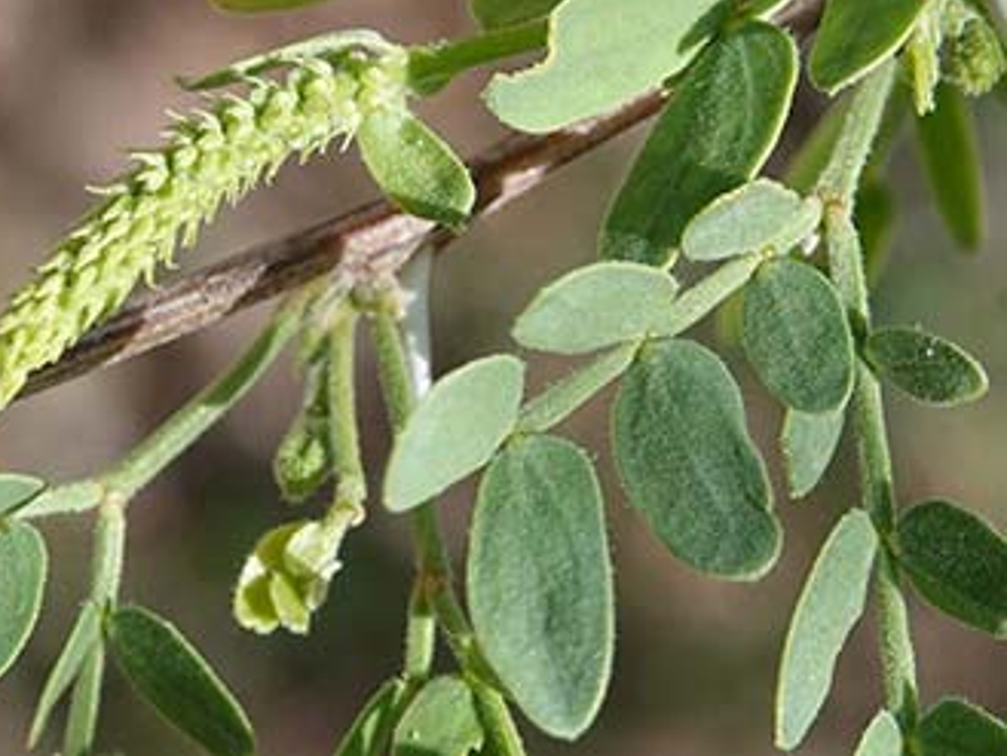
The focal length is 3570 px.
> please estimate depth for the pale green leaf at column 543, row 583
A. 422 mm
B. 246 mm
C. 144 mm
C. 144 mm
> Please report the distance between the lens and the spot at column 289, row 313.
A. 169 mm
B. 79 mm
A. 169 mm
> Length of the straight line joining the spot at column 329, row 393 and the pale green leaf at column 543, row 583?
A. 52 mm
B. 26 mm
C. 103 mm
B. 26 mm
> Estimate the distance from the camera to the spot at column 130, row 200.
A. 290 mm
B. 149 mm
B. 149 mm
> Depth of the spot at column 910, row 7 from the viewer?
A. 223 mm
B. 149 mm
B. 149 mm
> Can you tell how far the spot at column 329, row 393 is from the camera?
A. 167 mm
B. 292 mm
A. 167 mm
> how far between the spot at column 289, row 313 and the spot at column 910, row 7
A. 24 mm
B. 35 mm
B. 35 mm
